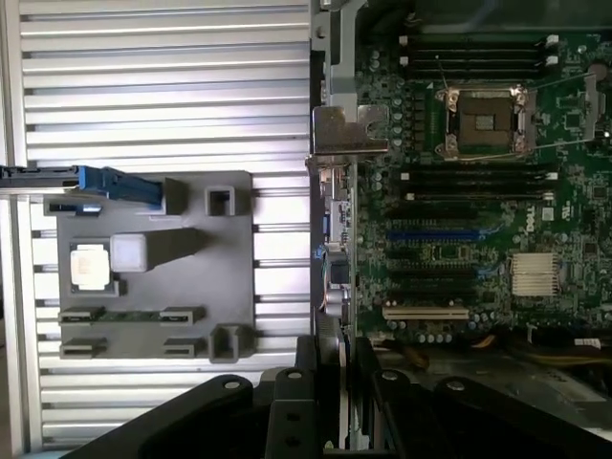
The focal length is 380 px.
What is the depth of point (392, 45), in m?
0.384
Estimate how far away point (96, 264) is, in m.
0.400
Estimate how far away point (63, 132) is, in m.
0.421
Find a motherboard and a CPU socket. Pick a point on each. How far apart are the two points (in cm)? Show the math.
Motherboard: pixel (483, 219), depth ≈ 39.0 cm
CPU socket: pixel (490, 126), depth ≈ 38.4 cm
Gap in the image plane ≈ 9.5 cm
Depth gap = 39.0 - 38.4 = 0.6 cm
Straight-line distance = sqrt(gap in the image plane^2 + depth gap^2) = sqrt(9.5^2 + 0.6^2) = 9.5 cm
